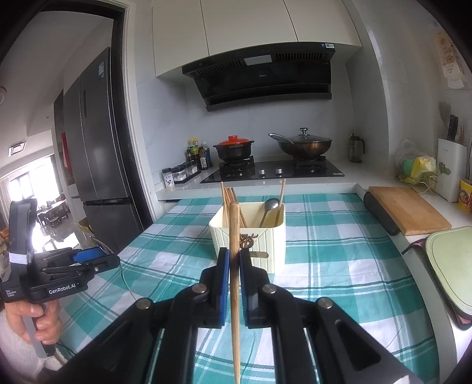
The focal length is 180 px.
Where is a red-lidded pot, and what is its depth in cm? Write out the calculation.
Pixel: (235, 148)
Edges: (217, 150), (251, 145)
Size in the image = sqrt((251 - 217)^2 + (150 - 145)^2) = 34 px
Actual size ≈ 20.6 cm
Depth = focal length * actual size / size in the image = 180 * 20.6 / 34 = 109.1 cm
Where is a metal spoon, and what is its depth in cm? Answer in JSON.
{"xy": [271, 204], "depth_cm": 44.2}
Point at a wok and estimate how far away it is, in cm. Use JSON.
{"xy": [303, 146], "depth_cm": 83.7}
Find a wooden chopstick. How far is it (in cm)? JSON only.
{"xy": [232, 252], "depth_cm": 12.0}
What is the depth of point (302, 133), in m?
0.93
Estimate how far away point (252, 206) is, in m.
0.47
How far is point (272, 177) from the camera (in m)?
0.88
